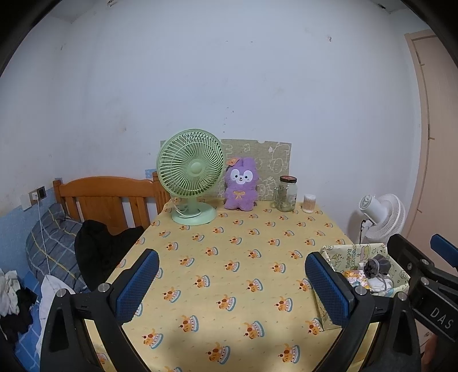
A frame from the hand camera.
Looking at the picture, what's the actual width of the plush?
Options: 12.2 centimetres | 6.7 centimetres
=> 12.2 centimetres
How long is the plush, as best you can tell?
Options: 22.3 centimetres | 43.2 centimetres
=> 22.3 centimetres
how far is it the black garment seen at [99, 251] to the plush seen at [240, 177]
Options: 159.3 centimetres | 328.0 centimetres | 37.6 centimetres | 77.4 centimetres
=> 77.4 centimetres
